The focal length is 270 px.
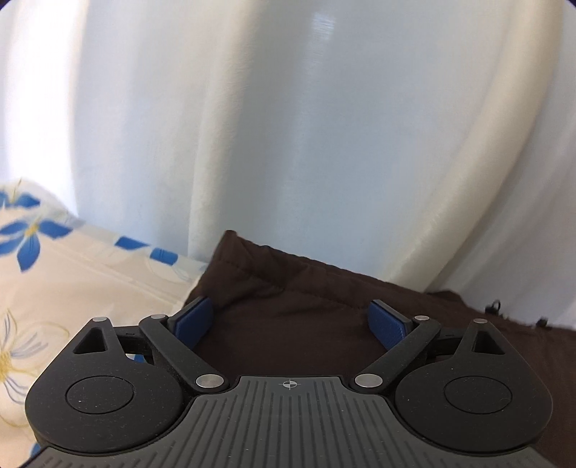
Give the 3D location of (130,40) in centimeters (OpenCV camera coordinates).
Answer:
(-15.6, -18.8, 17.5)

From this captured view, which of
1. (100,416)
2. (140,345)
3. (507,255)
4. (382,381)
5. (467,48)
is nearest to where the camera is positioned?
(100,416)

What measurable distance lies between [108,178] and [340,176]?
0.840 ft

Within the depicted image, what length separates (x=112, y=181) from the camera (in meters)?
0.254

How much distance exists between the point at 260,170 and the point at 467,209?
193 millimetres

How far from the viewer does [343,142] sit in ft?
0.717

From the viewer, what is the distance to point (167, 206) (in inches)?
10.45

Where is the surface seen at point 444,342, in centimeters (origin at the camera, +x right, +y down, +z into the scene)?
(5.5, 3.9, 7.7)

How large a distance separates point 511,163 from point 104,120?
40.2 centimetres

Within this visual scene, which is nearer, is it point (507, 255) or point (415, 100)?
point (415, 100)

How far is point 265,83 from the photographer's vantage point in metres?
0.198

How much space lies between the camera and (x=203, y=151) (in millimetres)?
232

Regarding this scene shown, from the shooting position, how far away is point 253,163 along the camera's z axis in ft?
0.771

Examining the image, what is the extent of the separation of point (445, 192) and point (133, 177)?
0.318 metres

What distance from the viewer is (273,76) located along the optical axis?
0.194 metres

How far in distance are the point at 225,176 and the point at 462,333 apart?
0.225m

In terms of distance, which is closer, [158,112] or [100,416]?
[100,416]

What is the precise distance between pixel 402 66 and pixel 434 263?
0.612ft

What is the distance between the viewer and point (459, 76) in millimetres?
168

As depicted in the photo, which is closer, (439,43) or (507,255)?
(439,43)

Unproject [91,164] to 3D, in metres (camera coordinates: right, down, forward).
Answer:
(-0.235, -0.081, 0.245)

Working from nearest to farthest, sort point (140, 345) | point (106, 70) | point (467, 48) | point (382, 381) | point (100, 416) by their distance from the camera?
point (100, 416) < point (382, 381) < point (140, 345) < point (467, 48) < point (106, 70)

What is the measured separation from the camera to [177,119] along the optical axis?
0.719 feet
